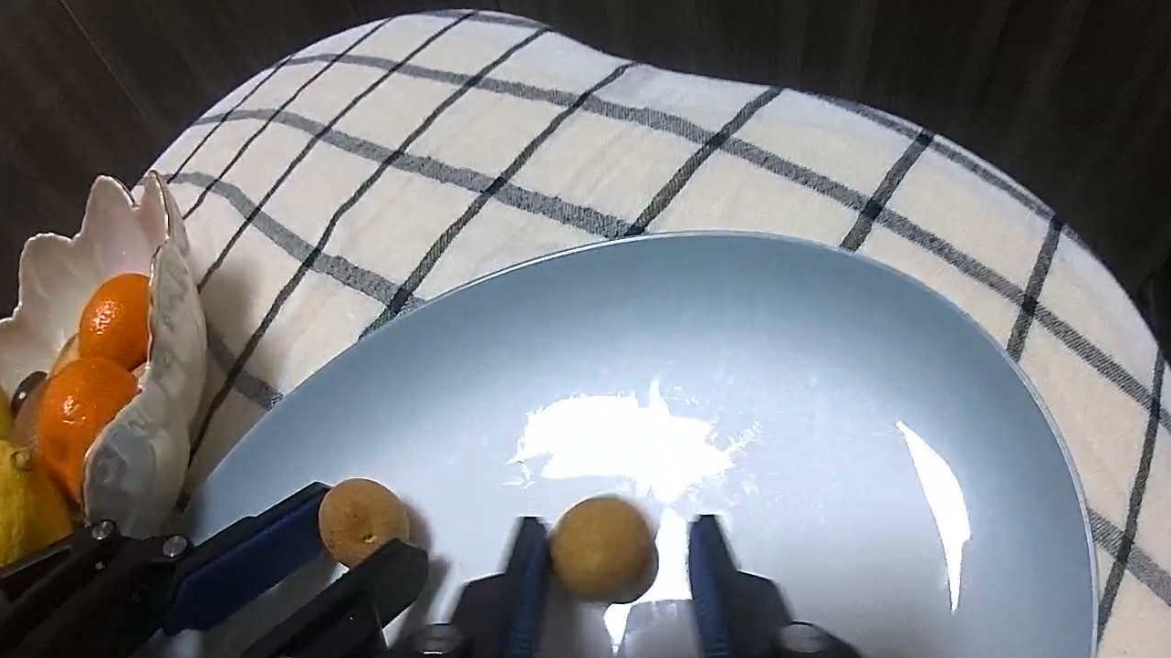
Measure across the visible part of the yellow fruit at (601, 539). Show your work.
Actual size ≈ 2.3 cm
Endpoints: (601, 496), (601, 600)
Size in the image = 600 - 496 = 104 px
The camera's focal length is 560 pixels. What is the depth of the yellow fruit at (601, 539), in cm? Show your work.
Distance = focal length * actual size / size in the image = 560 * 2.3 / 104 = 12.4 cm
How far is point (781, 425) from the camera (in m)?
0.14
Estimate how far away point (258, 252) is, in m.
0.20
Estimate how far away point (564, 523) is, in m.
0.12
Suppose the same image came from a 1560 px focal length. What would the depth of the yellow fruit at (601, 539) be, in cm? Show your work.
Distance = focal length * actual size / size in the image = 1560 * 2.3 / 104 = 34.5 cm
